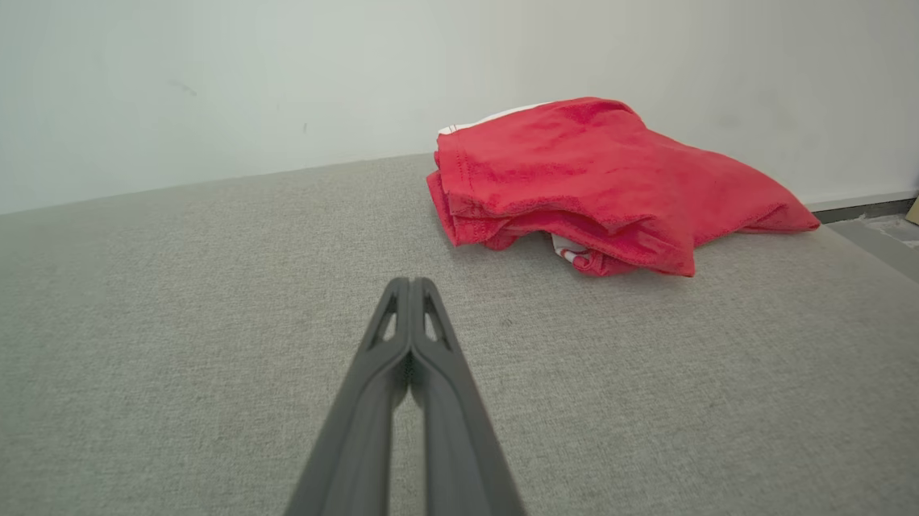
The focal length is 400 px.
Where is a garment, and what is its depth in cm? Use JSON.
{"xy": [561, 169], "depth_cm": 23.4}
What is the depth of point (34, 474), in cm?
17.6
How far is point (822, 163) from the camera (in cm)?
73.2
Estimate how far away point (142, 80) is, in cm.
56.6
